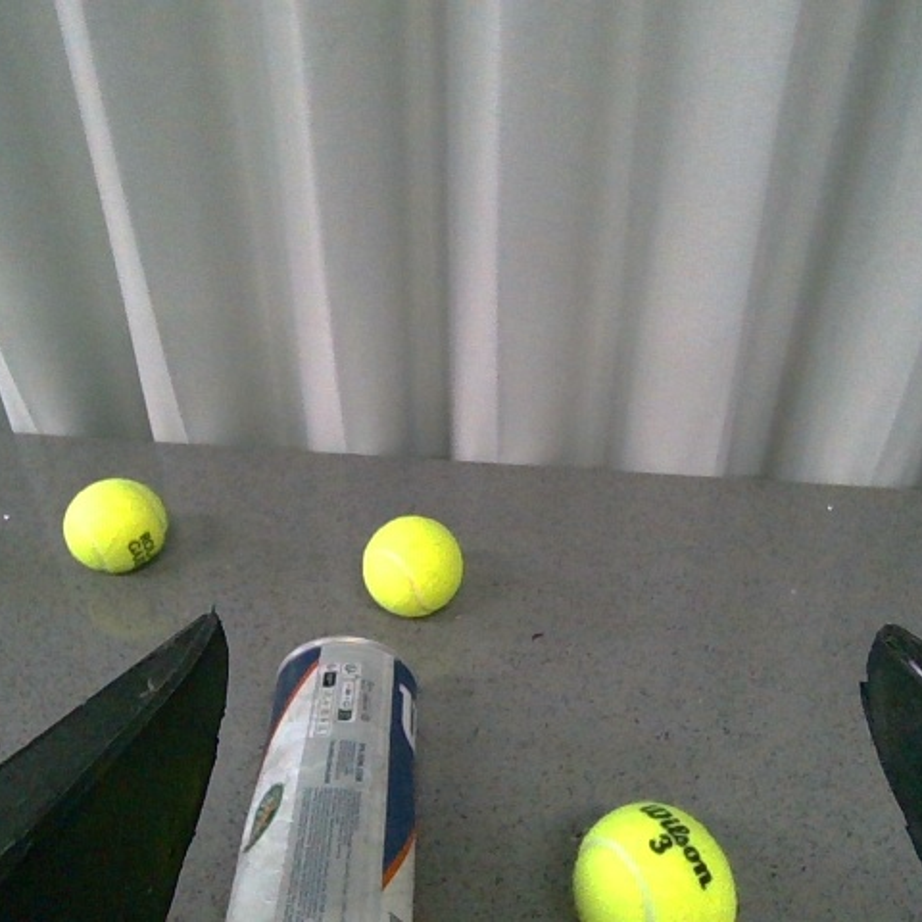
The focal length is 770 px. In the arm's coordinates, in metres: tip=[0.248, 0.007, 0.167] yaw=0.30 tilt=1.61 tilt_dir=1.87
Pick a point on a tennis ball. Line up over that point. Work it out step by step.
Tennis ball: pixel (655, 865)
Where the gripper would land: below the picture
Gap right in the picture ≈ 0.061 m
Gap up in the picture ≈ 0.118 m
Picture right, in the arm's axes = (cos(yaw), sin(yaw)) = (cos(0.30), sin(0.30)) = (0.955, 0.296)
Picture up, in the arm's axes = (-sin(yaw), cos(yaw)) = (-0.296, 0.955)
Move = gap right × picture right + gap up × picture up = 0.061 × (0.955, 0.296) + 0.118 × (-0.296, 0.955) = (0.023, 0.131) m
Goal = tip + move = (0.248, 0.007) + (0.023, 0.131) = (0.271, 0.138) m
Distance to move = √(0.023² + 0.131²) = 0.133 m
Lined up before the move (within 0.02 m)? 0.133 ≥ 0.02, so no
